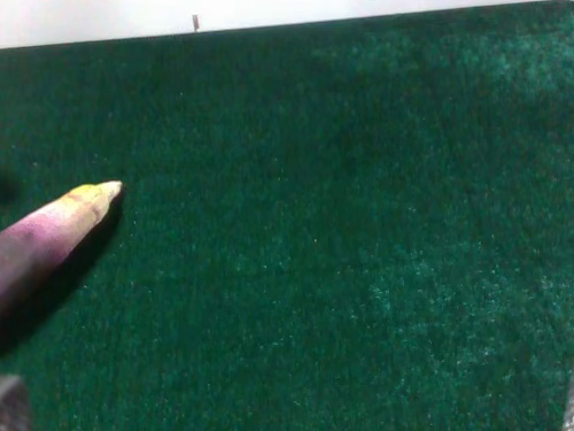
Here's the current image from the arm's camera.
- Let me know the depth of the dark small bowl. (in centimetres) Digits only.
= No dark small bowl in view
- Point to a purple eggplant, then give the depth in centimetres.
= x=7, y=271, 43.6 centimetres
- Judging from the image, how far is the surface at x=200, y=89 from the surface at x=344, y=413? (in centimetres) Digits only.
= 33.4
